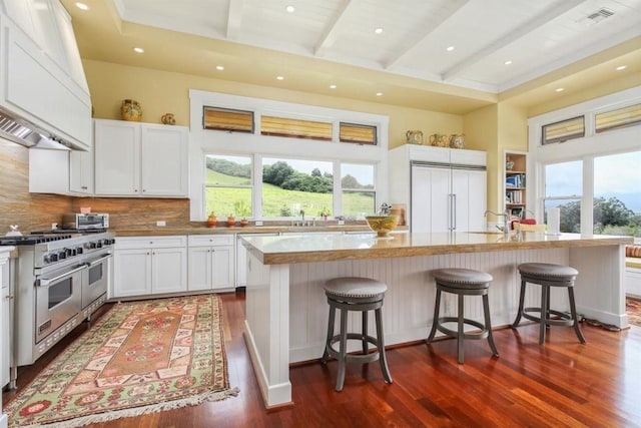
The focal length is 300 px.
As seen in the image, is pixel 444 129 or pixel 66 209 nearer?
pixel 66 209

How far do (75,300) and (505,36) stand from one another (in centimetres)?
583

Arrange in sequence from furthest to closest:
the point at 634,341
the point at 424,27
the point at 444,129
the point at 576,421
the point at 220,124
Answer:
the point at 444,129, the point at 220,124, the point at 424,27, the point at 634,341, the point at 576,421

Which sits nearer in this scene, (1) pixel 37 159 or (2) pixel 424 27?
(1) pixel 37 159

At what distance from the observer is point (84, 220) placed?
3.59m

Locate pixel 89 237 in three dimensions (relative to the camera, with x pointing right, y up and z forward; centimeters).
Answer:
(-229, -23, 303)

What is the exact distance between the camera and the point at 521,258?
10.2 feet

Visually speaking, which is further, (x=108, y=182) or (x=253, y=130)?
(x=253, y=130)

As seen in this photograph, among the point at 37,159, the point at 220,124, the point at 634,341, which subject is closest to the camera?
the point at 634,341

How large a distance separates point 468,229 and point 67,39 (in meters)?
6.34

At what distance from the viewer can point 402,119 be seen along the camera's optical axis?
6.02m

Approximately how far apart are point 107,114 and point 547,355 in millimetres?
5765

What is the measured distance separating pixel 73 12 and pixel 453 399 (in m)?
4.81

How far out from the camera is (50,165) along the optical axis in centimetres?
344

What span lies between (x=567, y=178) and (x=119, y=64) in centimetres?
750

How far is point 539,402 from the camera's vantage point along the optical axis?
185cm

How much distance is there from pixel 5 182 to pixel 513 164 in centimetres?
745

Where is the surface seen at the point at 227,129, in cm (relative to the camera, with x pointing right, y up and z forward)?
(-148, 134, 488)

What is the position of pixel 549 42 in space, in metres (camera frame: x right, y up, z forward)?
(3.15, 2.36, 4.20)

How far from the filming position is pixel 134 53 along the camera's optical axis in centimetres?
398

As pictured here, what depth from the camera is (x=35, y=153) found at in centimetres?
329

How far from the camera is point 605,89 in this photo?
4.79m

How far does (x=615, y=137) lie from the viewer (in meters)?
4.70
